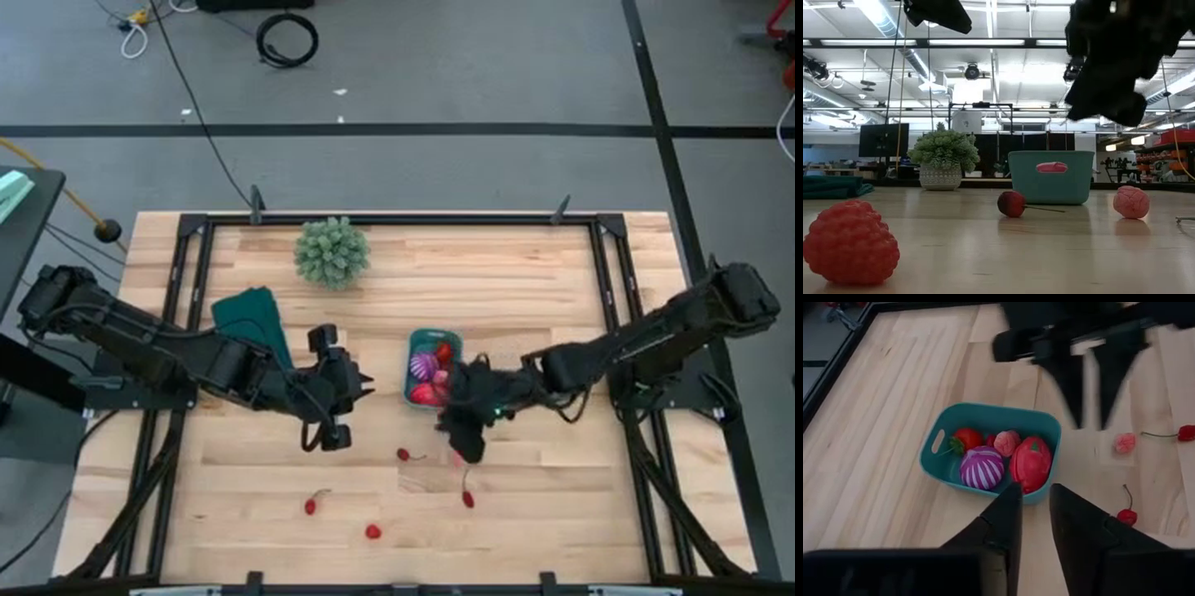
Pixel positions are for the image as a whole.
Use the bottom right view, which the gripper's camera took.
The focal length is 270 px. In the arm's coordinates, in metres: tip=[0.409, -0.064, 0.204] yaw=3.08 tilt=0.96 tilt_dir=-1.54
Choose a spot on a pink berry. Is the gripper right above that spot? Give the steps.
Pink berry: pixel (1007, 442)
Where the gripper would land: (1048, 580)
Gap right in the picture ≈ -0.036 m
Gap up in the picture ≈ 0.149 m
Picture right, in the arm's axes = (cos(yaw), sin(yaw)) = (cos(3.08), sin(3.08)) = (-0.998, 0.062)
Picture up, in the arm's axes = (-sin(yaw), cos(yaw)) = (-0.062, -0.998)
Move = gap right × picture right + gap up × picture up = -0.036 × (-0.998, 0.062) + 0.149 × (-0.062, -0.998) = (0.027, -0.151) m
Target = tip + move = (0.409, -0.064) + (0.027, -0.151) = (0.436, -0.215) m
Distance to move = √(0.027² + (-0.151)²) = 0.153 m
Lined up (within 0.02 m)? 0.153 ≥ 0.02, so no
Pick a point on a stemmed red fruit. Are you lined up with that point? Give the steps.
Stemmed red fruit: pixel (1190, 432)
Where the gripper would land: (1048, 580)
Gap right in the picture ≈ 0.188 m
Gap up in the picture ≈ 0.157 m
Picture right, in the arm's axes = (cos(yaw), sin(yaw)) = (cos(3.08), sin(3.08)) = (-0.998, 0.062)
Picture up, in the arm's axes = (-sin(yaw), cos(yaw)) = (-0.062, -0.998)
Move = gap right × picture right + gap up × picture up = 0.188 × (-0.998, 0.062) + 0.157 × (-0.062, -0.998) = (-0.197, -0.145) m
Target = tip + move = (0.409, -0.064) + (-0.197, -0.145) = (0.212, -0.209) m
Distance to move = √((-0.197)² + (-0.145)²) = 0.245 m
Lined up (within 0.02 m)? 0.245 ≥ 0.02, so no
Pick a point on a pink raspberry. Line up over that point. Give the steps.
Pink raspberry: pixel (1124, 442)
Where the gripper would land: (1048, 580)
Gap right in the picture ≈ 0.107 m
Gap up in the picture ≈ 0.148 m
Picture right, in the arm's axes = (cos(yaw), sin(yaw)) = (cos(3.08), sin(3.08)) = (-0.998, 0.062)
Picture up, in the arm's axes = (-sin(yaw), cos(yaw)) = (-0.062, -0.998)
Move = gap right × picture right + gap up × picture up = 0.107 × (-0.998, 0.062) + 0.148 × (-0.062, -0.998) = (-0.116, -0.141) m
Target = tip + move = (0.409, -0.064) + (-0.116, -0.141) = (0.293, -0.205) m
Distance to move = √((-0.116)² + (-0.141)²) = 0.183 m
Lined up before the move (within 0.02 m)? 0.183 ≥ 0.02, so no
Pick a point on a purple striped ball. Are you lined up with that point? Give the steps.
Purple striped ball: pixel (982, 468)
Where the gripper would land: (1048, 580)
Gap right in the picture ≈ -0.064 m
Gap up in the picture ≈ 0.112 m
Picture right, in the arm's axes = (cos(yaw), sin(yaw)) = (cos(3.08), sin(3.08)) = (-0.998, 0.062)
Picture up, in the arm's axes = (-sin(yaw), cos(yaw)) = (-0.062, -0.998)
Move = gap right × picture right + gap up × picture up = -0.064 × (-0.998, 0.062) + 0.112 × (-0.062, -0.998) = (0.057, -0.116) m
Target = tip + move = (0.409, -0.064) + (0.057, -0.116) = (0.466, -0.180) m
Distance to move = √(0.057² + (-0.116)²) = 0.129 m
Lined up (within 0.02 m)? 0.129 ≥ 0.02, so no
